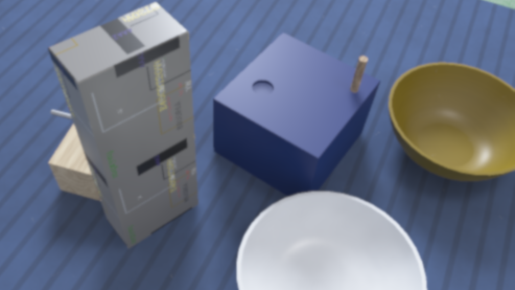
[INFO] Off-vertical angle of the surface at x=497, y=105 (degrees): 28
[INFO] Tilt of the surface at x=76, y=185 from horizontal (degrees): 90
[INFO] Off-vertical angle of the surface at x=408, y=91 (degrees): 29
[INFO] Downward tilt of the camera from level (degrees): 51
